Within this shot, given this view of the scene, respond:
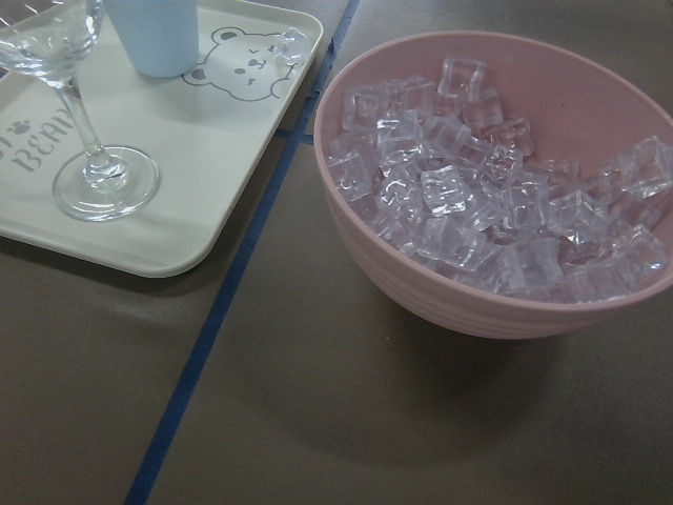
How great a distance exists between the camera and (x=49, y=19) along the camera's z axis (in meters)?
0.235

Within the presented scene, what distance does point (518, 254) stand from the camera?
250mm

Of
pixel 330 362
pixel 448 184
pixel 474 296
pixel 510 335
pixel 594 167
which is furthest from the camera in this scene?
pixel 594 167

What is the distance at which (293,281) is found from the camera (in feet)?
1.010

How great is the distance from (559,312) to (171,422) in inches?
7.70

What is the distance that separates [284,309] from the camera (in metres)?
0.296

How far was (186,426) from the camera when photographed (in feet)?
0.834

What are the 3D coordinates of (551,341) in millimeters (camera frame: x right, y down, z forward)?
(129, 52, 294)

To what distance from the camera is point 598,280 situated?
0.781ft

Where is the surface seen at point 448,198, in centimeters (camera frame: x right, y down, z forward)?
(5.9, -3.0, 25.7)

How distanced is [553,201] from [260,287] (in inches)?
7.25

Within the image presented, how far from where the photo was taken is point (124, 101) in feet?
1.298

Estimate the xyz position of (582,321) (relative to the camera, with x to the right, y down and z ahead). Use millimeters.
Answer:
(103, 28, 206)

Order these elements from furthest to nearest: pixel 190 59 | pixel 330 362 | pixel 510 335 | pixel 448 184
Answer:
pixel 190 59 > pixel 330 362 > pixel 448 184 > pixel 510 335

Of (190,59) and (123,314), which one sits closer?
(123,314)

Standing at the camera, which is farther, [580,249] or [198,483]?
[580,249]

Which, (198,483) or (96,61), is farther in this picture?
(96,61)

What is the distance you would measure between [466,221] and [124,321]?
0.202 meters

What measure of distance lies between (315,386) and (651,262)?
182 mm

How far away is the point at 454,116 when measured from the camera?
310 mm

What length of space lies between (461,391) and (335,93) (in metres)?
0.179

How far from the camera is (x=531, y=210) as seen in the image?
0.277 m

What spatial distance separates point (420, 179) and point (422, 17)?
1.015 ft
